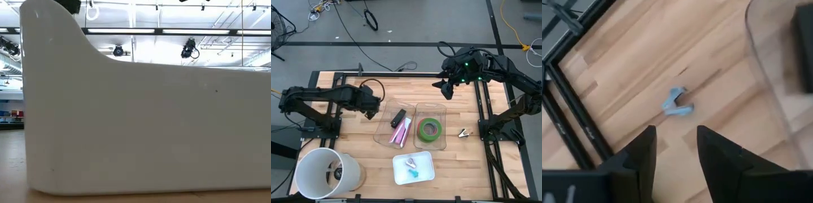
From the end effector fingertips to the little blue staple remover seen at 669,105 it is 213 millimetres.
